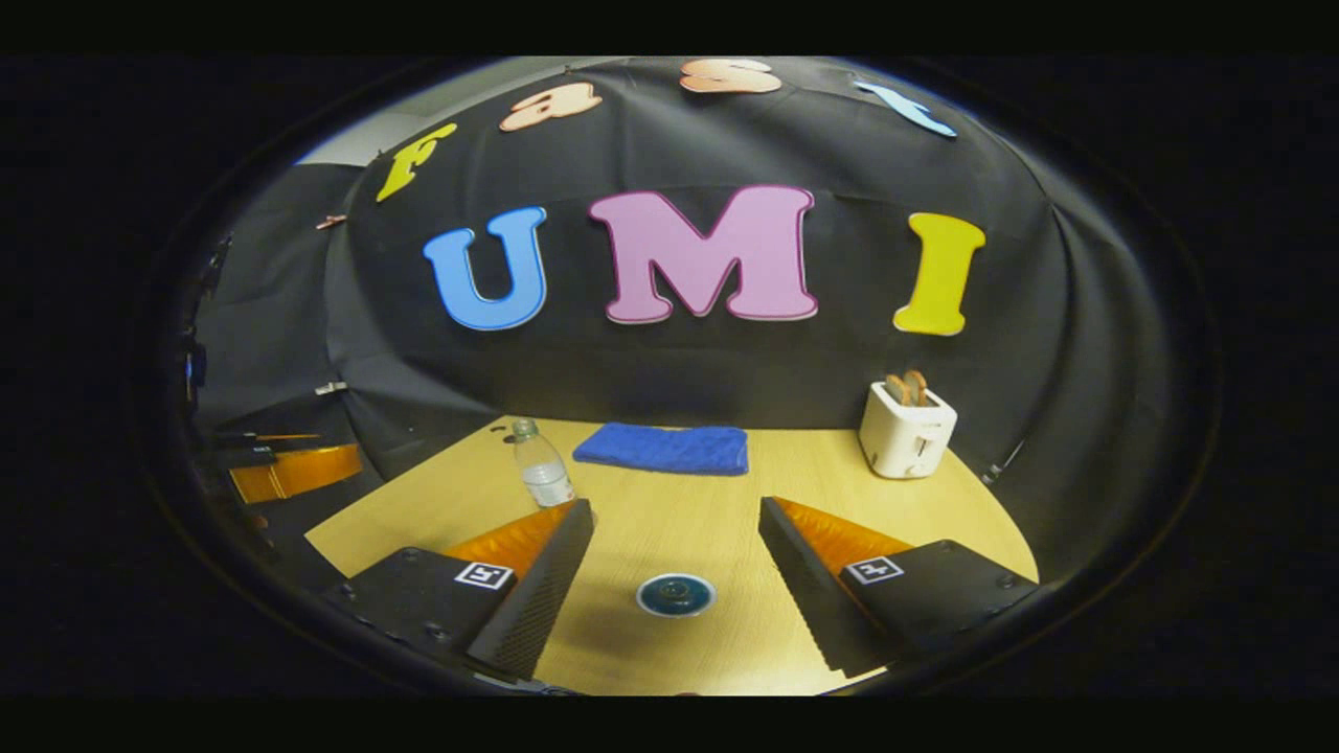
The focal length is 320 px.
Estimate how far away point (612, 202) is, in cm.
40.1
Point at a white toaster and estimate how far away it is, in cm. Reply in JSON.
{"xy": [906, 432], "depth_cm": 41.4}
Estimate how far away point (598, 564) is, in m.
0.374
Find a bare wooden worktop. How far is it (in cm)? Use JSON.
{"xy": [679, 524], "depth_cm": 46.0}
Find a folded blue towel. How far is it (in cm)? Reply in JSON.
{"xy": [662, 447], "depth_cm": 66.1}
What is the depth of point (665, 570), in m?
0.365
